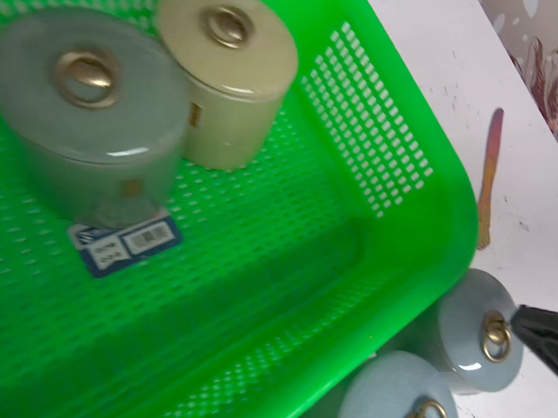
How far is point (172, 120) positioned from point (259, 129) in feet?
0.24

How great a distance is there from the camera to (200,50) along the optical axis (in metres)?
0.23

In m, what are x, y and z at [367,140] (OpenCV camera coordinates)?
(0.074, -0.052, 0.305)

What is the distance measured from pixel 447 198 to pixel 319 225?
4.27 inches

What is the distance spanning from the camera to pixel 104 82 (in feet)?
0.66

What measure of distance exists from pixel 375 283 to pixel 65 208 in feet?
0.63

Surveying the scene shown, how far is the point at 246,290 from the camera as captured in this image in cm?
27.7

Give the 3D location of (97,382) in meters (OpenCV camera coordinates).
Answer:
(-0.098, 0.092, 0.233)

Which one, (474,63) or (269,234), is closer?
(269,234)

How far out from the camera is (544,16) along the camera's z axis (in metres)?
0.56

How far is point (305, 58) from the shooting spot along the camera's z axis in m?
0.33

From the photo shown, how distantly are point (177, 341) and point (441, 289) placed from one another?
0.553ft

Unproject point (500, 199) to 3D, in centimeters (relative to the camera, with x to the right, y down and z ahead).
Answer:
(27.1, -1.3, 41.4)

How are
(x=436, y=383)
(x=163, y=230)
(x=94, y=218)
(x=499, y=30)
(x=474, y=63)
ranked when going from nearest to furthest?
(x=436, y=383) → (x=94, y=218) → (x=163, y=230) → (x=474, y=63) → (x=499, y=30)

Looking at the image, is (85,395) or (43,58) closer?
(43,58)

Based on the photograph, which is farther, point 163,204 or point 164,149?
point 163,204

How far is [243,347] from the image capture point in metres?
0.26

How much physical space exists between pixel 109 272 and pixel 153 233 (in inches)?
1.33

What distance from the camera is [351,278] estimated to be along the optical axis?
0.30 meters

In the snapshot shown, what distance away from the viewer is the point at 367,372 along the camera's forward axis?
0.19 m

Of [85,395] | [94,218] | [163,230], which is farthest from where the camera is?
[163,230]

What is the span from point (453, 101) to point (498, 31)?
0.30 m

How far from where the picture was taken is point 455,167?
25.8 cm
